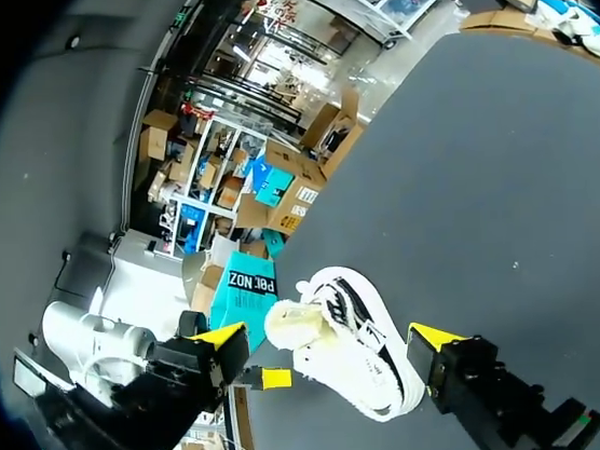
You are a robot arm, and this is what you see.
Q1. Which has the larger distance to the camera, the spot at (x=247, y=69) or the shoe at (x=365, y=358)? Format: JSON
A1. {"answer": "spot at (x=247, y=69)"}

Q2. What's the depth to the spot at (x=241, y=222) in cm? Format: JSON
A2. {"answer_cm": 171.8}

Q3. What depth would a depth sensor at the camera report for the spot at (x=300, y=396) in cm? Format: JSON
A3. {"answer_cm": 37.1}

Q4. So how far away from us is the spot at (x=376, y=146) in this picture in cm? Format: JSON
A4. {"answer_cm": 43.2}

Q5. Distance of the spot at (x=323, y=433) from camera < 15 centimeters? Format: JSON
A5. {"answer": false}

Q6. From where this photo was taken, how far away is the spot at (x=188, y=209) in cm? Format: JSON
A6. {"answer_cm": 280.6}

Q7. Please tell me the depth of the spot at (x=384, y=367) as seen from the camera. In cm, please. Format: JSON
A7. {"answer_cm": 19.1}

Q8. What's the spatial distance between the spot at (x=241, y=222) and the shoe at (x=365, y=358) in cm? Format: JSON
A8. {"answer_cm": 160.9}

